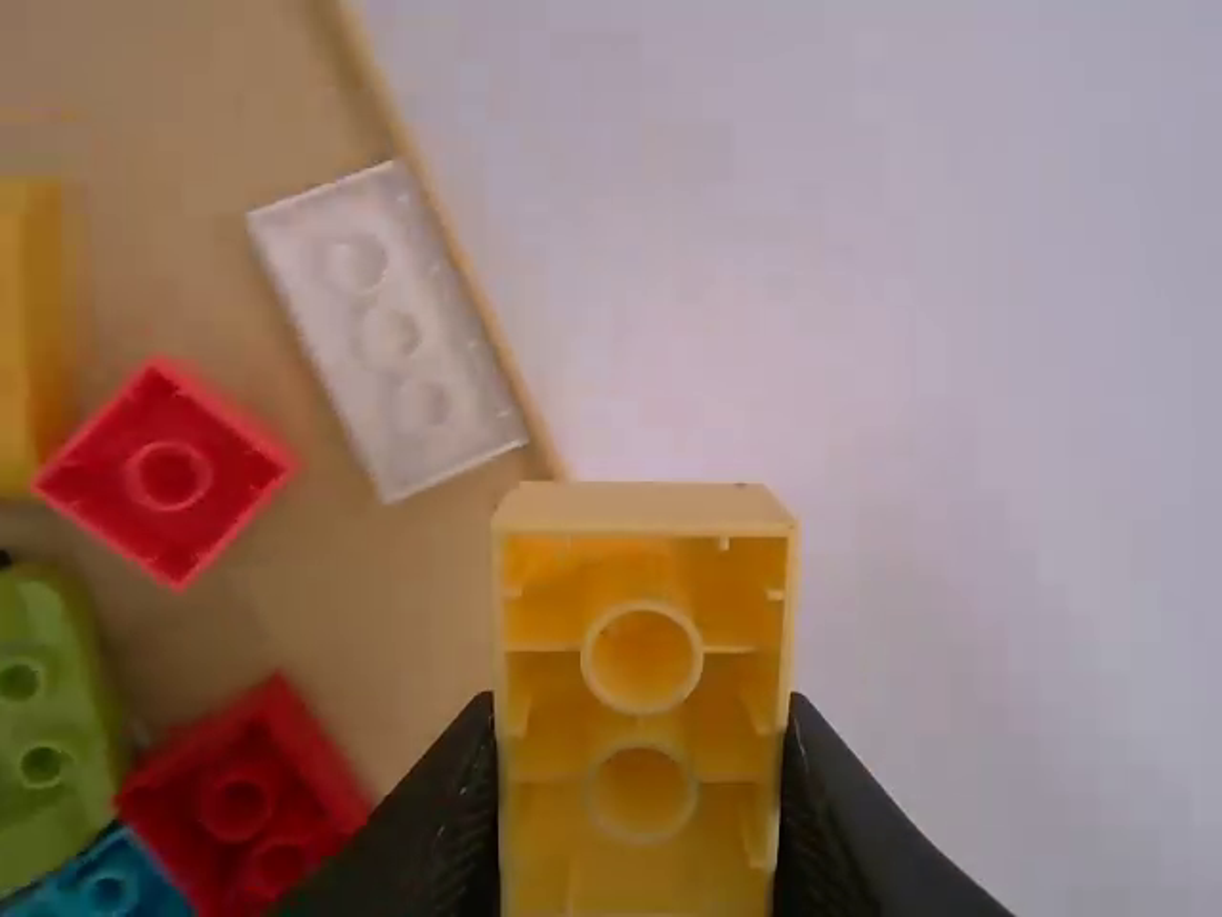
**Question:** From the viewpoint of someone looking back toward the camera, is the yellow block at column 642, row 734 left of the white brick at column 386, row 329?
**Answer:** yes

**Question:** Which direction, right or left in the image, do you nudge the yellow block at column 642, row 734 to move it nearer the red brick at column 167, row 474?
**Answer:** left

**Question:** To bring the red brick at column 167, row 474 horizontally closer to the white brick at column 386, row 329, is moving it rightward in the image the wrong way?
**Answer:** no

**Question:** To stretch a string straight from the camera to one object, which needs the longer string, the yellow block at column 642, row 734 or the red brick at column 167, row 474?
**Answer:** the red brick

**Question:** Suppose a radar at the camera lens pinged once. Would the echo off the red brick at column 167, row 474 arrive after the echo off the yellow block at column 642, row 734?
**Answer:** yes

